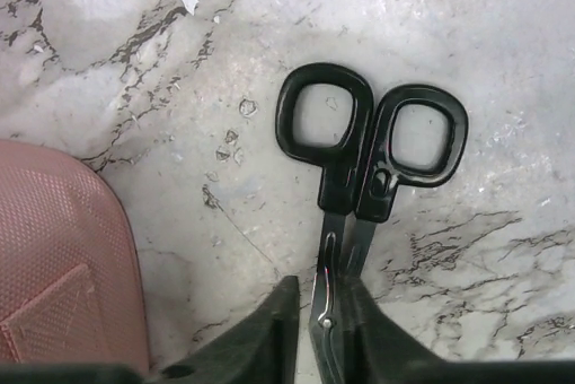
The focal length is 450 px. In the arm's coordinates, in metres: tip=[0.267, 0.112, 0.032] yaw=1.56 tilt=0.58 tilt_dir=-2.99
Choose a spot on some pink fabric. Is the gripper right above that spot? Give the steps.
Pink fabric: at (59, 279)
Spot straight below the gripper: (325, 267)
Gap right in the image: about -0.073 m
Gap up in the image: about 0.010 m (measured in the arm's xy plane; from this camera angle, the point appears below the landing spot)
Image right, in the arm's axes = (cos(yaw), sin(yaw)) = (cos(1.56), sin(1.56)) = (0.011, 1.000)
Image up, in the arm's axes = (-sin(yaw), cos(yaw)) = (-1.000, 0.011)
Move = gap right * image right + gap up * image up = -0.073 * (0.011, 1.000) + 0.010 * (-1.000, 0.011) = (-0.011, -0.073) m
Goal = tip + move = (0.267, 0.112) + (-0.011, -0.073) = (0.256, 0.039) m
Distance to move = sqrt((-0.011)^2 + (-0.073)^2) = 0.074 m
Lined up (within 0.02 m)? 0.074 >= 0.02, so no
